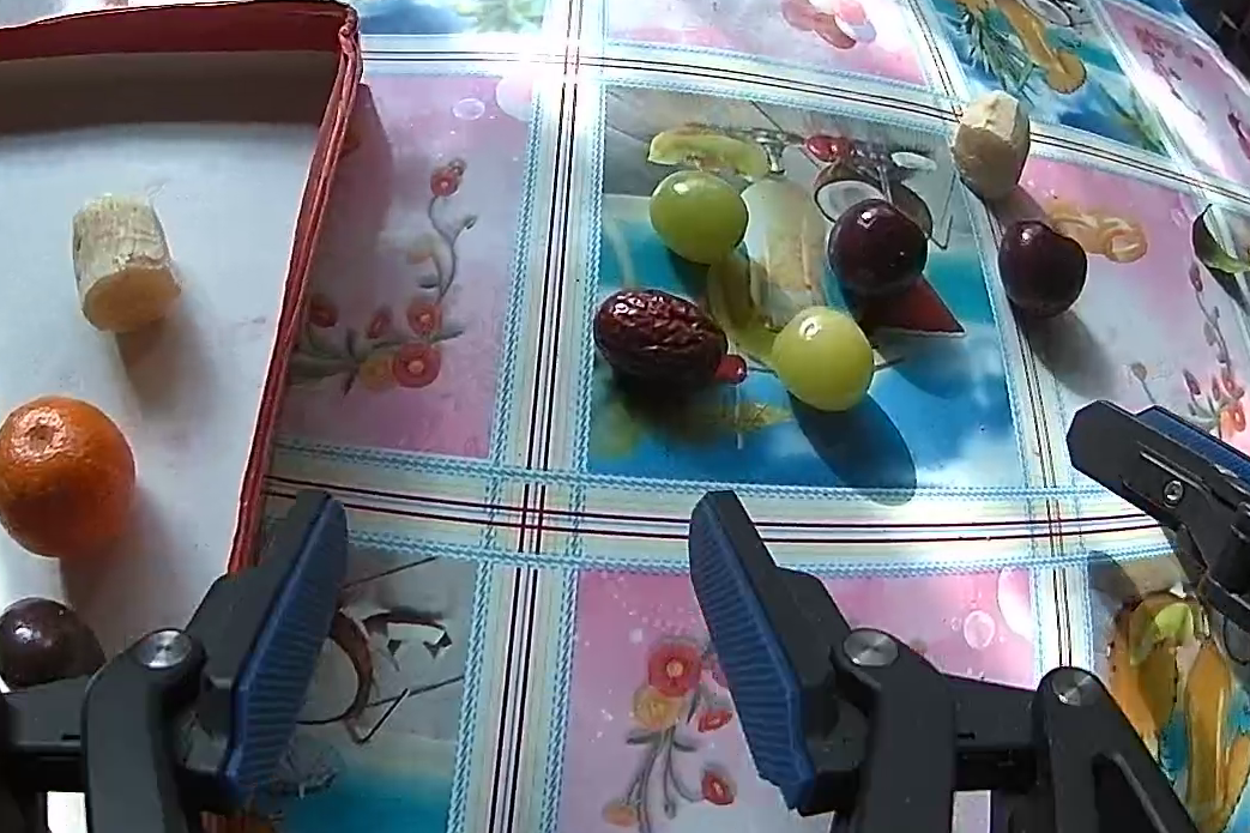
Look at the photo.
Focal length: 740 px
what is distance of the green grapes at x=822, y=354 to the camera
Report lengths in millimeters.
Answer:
163 millimeters.
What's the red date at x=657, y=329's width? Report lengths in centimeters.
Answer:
About 3.1 centimeters, judging by the image.
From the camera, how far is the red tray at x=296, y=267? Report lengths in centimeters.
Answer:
Around 15.9 centimeters.
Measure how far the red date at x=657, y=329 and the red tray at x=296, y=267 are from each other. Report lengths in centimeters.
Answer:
I get 8.2 centimeters.
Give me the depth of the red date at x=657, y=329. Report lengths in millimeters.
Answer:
It's 167 millimeters away.
